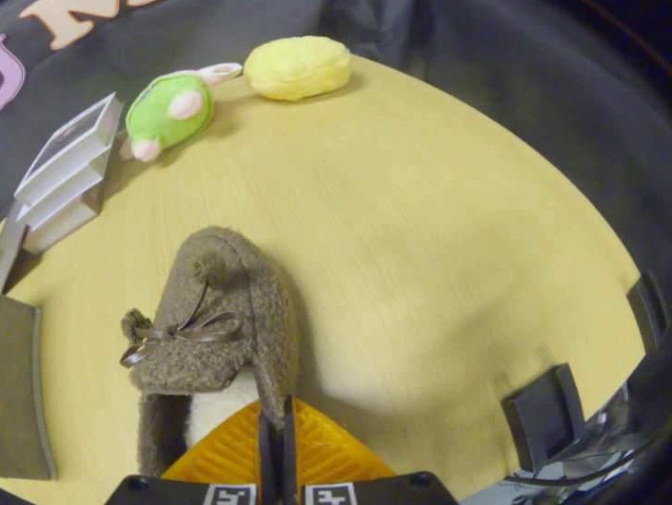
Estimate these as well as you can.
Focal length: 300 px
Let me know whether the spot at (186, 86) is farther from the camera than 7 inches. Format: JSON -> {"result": true}
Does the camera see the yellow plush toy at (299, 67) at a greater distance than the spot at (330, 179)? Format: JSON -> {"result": true}
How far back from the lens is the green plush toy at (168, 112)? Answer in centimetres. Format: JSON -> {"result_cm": 31.8}
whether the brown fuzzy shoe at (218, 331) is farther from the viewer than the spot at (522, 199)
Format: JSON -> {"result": false}
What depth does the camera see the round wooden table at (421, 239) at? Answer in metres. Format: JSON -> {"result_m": 0.237}
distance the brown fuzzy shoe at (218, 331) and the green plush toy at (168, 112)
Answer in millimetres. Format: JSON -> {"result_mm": 359}
